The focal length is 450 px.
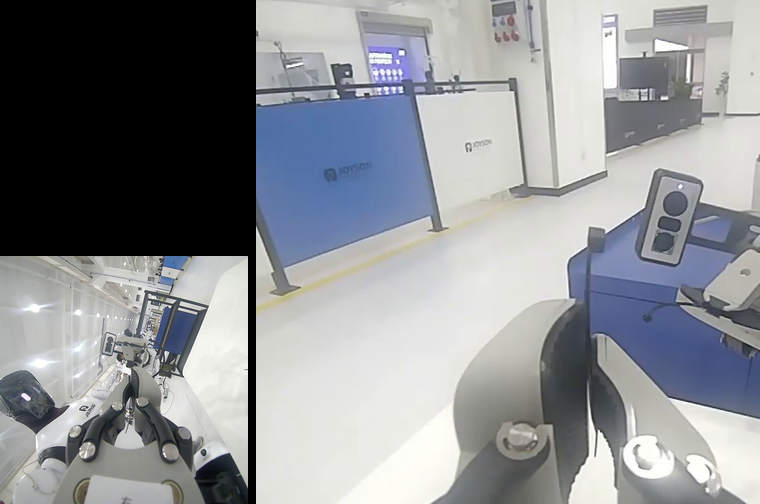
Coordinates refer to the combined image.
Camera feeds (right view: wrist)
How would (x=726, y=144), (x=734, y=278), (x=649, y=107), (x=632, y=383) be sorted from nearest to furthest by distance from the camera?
1. (x=632, y=383)
2. (x=734, y=278)
3. (x=726, y=144)
4. (x=649, y=107)

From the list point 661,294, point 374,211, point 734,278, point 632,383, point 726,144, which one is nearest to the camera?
point 632,383

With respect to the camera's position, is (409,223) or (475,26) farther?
(475,26)

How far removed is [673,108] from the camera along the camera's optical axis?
6297 millimetres

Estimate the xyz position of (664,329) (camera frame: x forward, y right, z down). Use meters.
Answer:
(0.664, 0.241, 0.116)

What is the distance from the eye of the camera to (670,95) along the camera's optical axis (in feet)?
20.580

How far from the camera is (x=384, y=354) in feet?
7.207

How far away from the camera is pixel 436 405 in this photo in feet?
5.730

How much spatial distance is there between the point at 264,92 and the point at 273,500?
2604 millimetres

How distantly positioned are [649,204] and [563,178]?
4.474 meters

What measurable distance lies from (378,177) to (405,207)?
12.23 inches

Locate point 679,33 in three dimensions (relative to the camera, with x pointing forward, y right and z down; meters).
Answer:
(6.390, 2.349, -2.998)

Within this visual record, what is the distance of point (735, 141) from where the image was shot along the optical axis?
217.63 inches

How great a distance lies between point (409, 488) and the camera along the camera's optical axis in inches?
20.21

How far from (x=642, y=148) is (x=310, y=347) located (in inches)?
206.51

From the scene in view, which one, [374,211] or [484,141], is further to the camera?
[484,141]

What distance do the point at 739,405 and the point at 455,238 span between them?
343.2 cm

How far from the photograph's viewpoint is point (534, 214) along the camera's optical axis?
170.11 inches

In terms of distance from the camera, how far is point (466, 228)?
4167 millimetres

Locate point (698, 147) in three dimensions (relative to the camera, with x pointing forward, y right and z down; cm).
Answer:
(557.0, 235.6, -132.9)

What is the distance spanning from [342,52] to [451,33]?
1204 mm

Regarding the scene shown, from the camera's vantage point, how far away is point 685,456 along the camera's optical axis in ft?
0.253

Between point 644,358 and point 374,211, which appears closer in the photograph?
point 644,358
